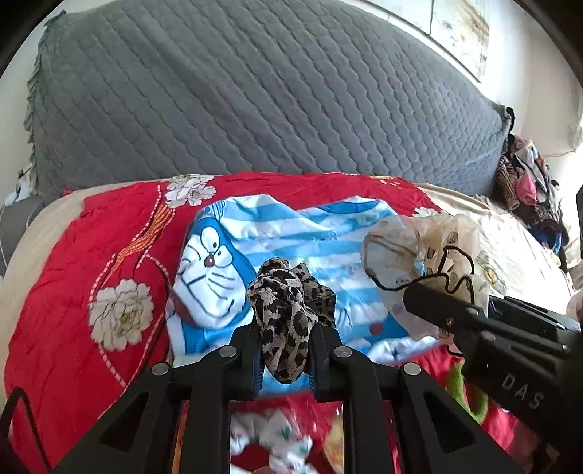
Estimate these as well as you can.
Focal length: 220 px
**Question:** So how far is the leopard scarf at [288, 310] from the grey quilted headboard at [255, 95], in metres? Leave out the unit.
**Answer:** 0.515

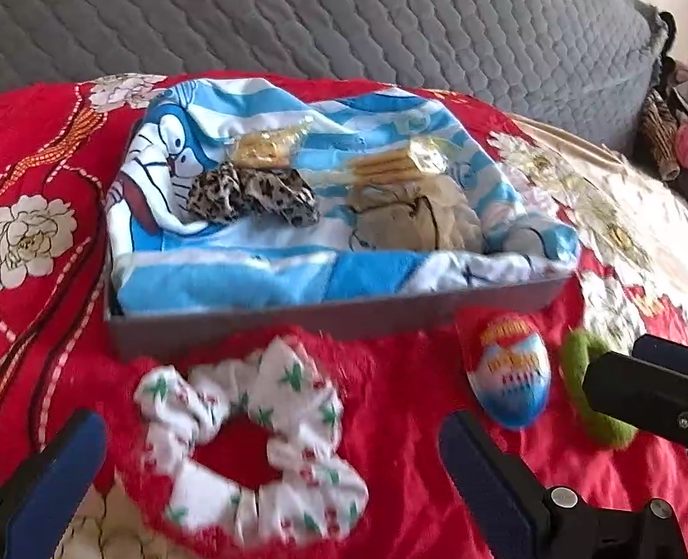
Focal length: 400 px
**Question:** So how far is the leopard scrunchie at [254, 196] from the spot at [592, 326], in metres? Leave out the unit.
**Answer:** 0.276

